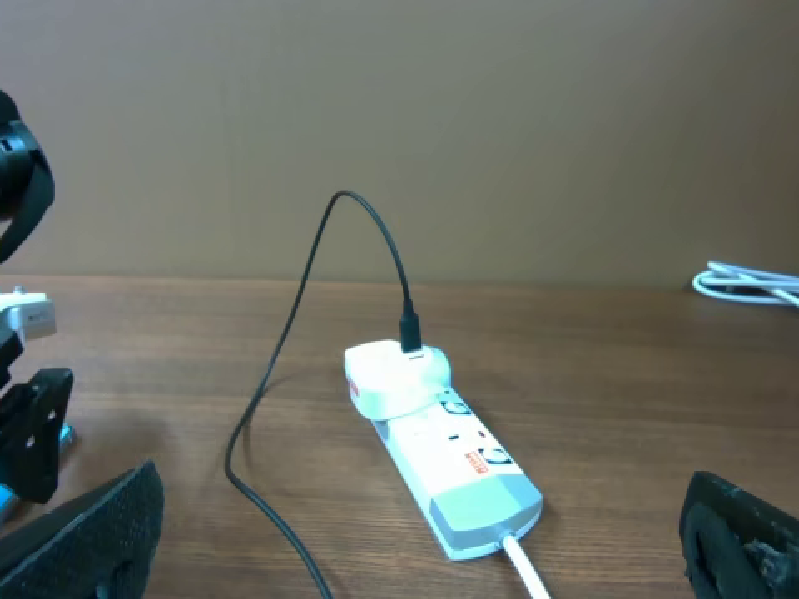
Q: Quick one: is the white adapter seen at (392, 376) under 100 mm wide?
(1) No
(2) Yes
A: (2)
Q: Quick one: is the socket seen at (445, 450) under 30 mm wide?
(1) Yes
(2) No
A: (2)
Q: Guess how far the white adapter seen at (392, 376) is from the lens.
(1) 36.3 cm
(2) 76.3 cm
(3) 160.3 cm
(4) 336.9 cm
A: (1)
